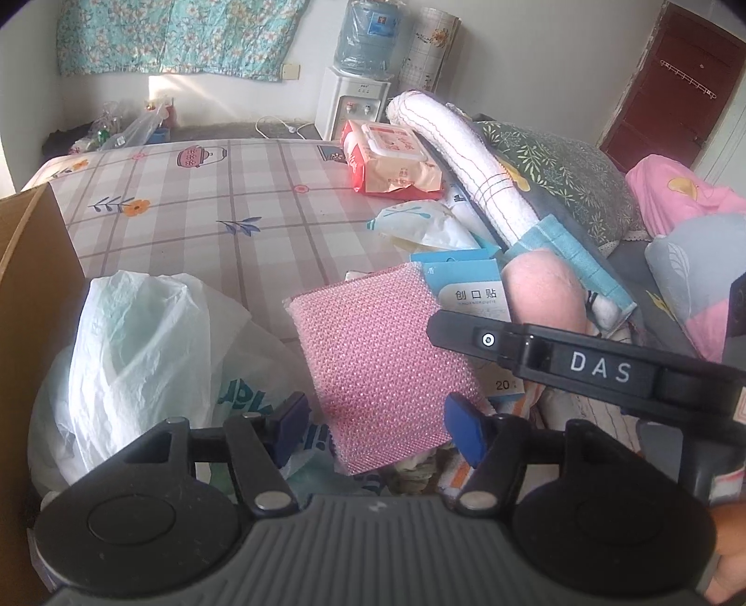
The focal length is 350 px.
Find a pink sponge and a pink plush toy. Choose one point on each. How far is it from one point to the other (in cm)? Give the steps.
Pink sponge: at (379, 368), depth ≈ 17.0 cm
Pink plush toy: at (546, 289), depth ≈ 24.6 cm
Difference in the image plane ≈ 13.8 cm
Depth difference = 24.6 − 17.0 = 7.6 cm
Total distance = √(difference in the image plane² + depth difference²) = √(13.8² + 7.6²) = 15.8 cm
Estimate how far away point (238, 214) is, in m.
0.36
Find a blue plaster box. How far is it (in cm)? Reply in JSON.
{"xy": [471, 289], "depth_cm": 25.0}
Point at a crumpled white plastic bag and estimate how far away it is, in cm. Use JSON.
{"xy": [141, 346], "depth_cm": 12.8}
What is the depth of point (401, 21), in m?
1.14
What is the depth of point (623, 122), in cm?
182.4
